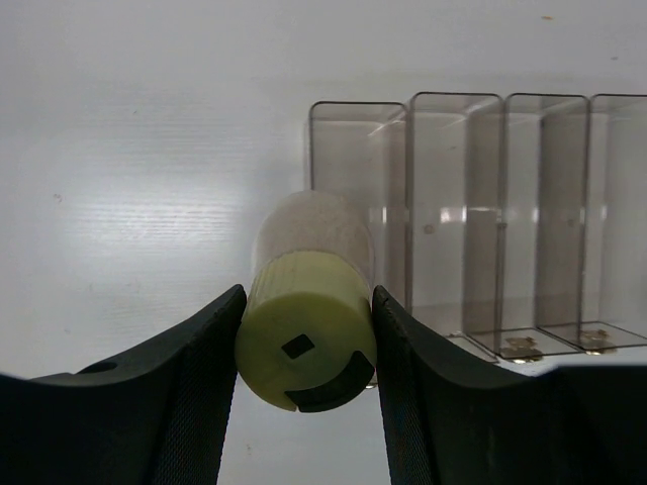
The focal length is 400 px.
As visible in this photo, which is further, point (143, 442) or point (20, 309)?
point (20, 309)

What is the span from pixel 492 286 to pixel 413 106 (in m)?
0.196

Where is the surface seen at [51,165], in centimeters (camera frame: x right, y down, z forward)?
(-22.9, -6.8, 33.0)

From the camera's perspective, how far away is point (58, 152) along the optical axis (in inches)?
12.99

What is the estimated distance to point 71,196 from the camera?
0.335 meters

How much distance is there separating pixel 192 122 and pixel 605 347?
0.437 m

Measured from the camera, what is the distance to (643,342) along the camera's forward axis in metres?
0.438

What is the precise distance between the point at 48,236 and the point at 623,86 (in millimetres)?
569

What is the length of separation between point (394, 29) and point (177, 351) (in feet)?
1.208

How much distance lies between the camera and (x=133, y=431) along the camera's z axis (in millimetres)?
62

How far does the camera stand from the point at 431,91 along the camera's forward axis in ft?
1.225

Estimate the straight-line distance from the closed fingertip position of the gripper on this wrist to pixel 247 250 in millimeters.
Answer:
222

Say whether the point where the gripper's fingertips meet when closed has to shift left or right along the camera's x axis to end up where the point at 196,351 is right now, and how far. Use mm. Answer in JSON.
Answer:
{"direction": "left", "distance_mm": 23}

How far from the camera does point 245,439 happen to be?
379 mm

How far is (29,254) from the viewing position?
1.095ft

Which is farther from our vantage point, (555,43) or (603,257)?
(603,257)

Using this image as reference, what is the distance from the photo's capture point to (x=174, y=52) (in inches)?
13.24

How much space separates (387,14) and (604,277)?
13.81 inches

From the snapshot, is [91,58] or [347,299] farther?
[91,58]

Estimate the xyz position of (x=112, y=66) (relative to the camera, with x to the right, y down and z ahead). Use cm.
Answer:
(-17.7, -15.1, 33.0)

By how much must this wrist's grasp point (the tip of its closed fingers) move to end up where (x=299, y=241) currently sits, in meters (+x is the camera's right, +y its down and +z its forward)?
(-0.004, -0.018, 0.016)

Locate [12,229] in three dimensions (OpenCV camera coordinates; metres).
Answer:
(-0.261, -0.014, 0.330)

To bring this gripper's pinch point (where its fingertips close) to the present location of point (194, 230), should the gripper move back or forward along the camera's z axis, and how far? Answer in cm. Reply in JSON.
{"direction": "forward", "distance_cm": 20.3}

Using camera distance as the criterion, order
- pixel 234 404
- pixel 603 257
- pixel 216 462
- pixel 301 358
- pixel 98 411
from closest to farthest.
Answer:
pixel 98 411 < pixel 216 462 < pixel 301 358 < pixel 234 404 < pixel 603 257

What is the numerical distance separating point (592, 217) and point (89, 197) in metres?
0.490

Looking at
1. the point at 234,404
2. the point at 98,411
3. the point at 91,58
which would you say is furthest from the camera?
the point at 234,404

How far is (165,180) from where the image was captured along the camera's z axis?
0.345m
